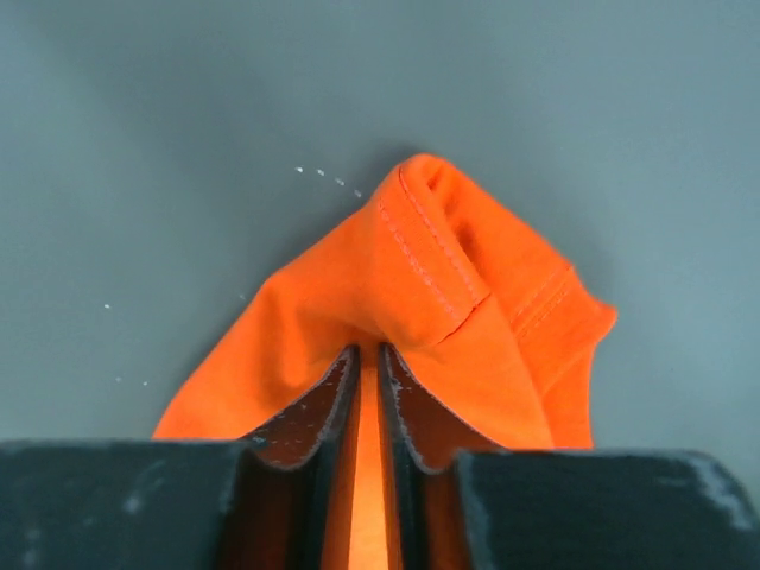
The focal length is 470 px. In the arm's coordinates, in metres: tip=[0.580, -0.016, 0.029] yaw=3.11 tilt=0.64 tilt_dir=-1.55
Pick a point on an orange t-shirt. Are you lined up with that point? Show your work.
Orange t-shirt: at (463, 273)
Spot straight below the gripper: (368, 352)
Gap right in the picture ≈ 0.026 m
Gap up in the picture ≈ 0.030 m
Picture right, in the arm's axes = (cos(yaw), sin(yaw)) = (cos(3.11), sin(3.11)) = (-1.000, 0.032)
Picture up, in the arm's axes = (-sin(yaw), cos(yaw)) = (-0.032, -1.000)
Move = gap right × picture right + gap up × picture up = 0.026 × (-1.000, 0.032) + 0.030 × (-0.032, -1.000) = (-0.027, -0.029) m
New position = tip + move = (0.580, -0.016) + (-0.027, -0.029) = (0.553, -0.045) m
Distance to move = √((-0.027)² + (-0.029)²) = 0.040 m
Lined up (within 0.02 m)? 0.040 ≥ 0.02, so no
